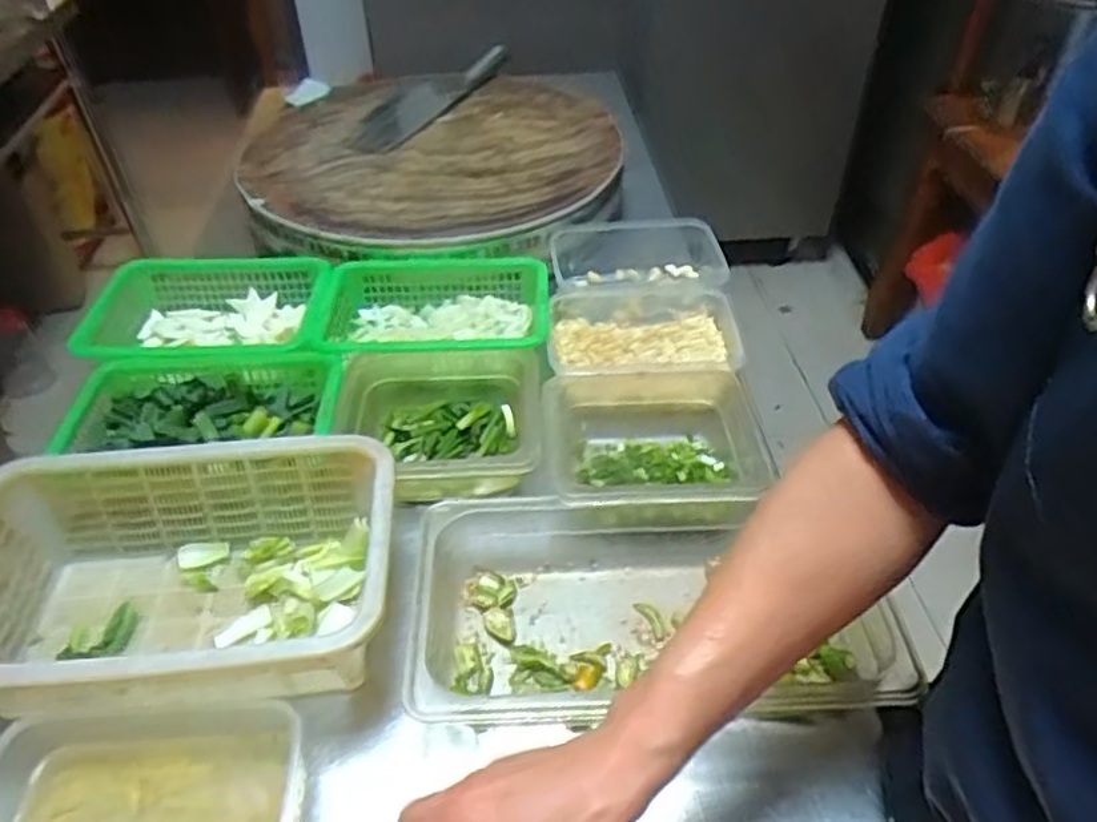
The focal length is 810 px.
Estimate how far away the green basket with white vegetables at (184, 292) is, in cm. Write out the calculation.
Endpoints: (83, 315), (324, 303)
Physical size: about 24.6 cm
Size in pixels = sqrt((324 - 83)^2 + (315 - 303)^2) = 241 px
Distance from the camera = focal length * physical size / size in pixels = 810 * 24.6 / 241 = 82.7 cm
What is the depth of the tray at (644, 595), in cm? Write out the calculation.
Endpoints: (404, 667), (922, 667)
Physical size: about 36.3 cm
Size in pixels = 922 - 404 = 518 px
Distance from the camera = focal length * physical size / size in pixels = 810 * 36.3 / 518 = 56.8 cm
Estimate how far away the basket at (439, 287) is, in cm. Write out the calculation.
Endpoints: (326, 307), (549, 302)
Physical size: about 22.6 cm
Size in pixels = sqrt((549 - 326)^2 + (307 - 302)^2) = 223 px
Distance from the camera = focal length * physical size / size in pixels = 810 * 22.6 / 223 = 82.1 cm
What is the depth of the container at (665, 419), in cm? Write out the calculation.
Endpoints: (545, 444), (762, 434)
Physical size: about 18.1 cm
Size in pixels = sqrt((762 - 545)^2 + (444 - 434)^2) = 217 px
Distance from the camera = focal length * physical size / size in pixels = 810 * 18.1 / 217 = 67.6 cm
